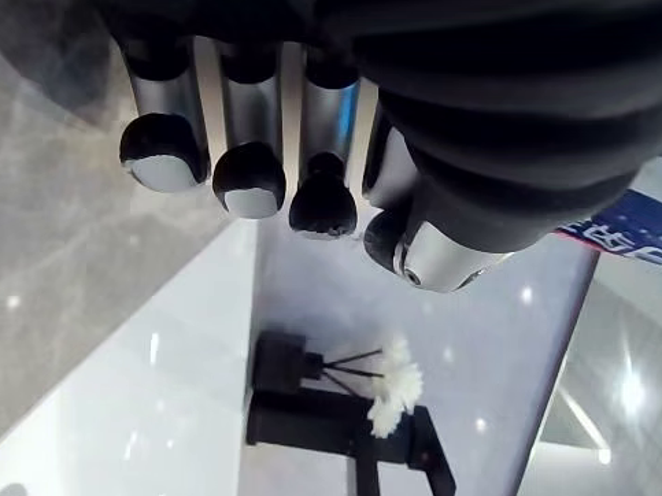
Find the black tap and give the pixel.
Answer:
(339,422)

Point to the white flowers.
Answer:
(395, 389)

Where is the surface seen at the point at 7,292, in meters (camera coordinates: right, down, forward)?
(-0.089, 0.012, 0.112)

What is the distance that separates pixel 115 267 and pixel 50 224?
4.8cm

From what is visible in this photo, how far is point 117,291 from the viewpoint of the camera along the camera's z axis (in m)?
0.17

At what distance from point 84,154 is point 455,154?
0.12 metres

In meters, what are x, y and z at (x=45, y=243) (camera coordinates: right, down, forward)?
(-0.085, -0.001, 0.121)

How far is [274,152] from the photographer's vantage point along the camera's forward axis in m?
0.12

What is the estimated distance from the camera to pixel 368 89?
0.11m

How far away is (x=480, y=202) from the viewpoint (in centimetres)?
7.1

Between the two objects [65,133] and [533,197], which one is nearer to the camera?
[533,197]

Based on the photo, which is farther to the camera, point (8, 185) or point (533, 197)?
point (8, 185)

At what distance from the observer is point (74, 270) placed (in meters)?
0.14

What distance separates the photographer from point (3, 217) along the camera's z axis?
103 millimetres

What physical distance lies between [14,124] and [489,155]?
0.359ft

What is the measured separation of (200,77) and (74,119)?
0.04 metres

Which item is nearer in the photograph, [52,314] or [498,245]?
[498,245]

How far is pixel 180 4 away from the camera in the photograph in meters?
0.08

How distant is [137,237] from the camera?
0.18 m
